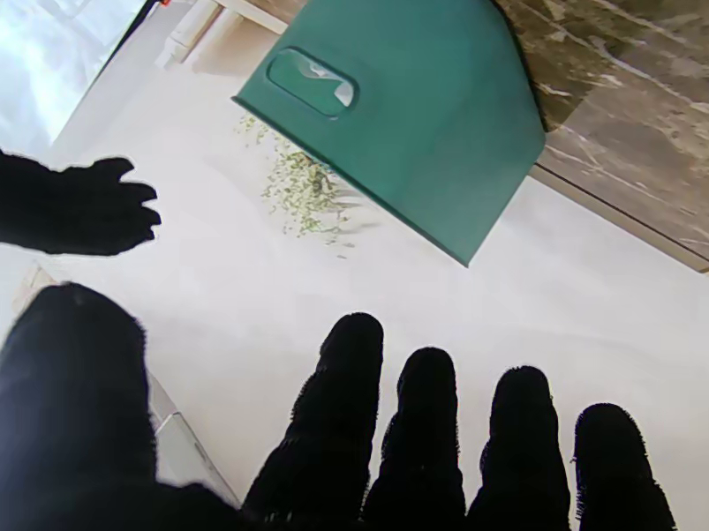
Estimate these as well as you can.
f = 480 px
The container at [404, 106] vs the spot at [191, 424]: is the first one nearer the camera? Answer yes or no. yes
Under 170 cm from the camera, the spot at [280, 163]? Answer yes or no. yes
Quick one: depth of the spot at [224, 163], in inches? 35.5 in
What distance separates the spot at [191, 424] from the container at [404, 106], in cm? 66.8 cm
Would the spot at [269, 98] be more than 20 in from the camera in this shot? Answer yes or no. no
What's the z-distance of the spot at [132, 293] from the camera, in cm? 90.9 cm
